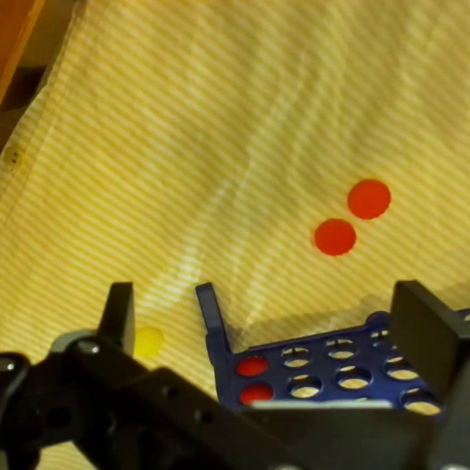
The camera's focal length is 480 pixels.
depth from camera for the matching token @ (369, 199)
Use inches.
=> 15 inches
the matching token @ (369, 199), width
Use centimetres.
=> 3 centimetres
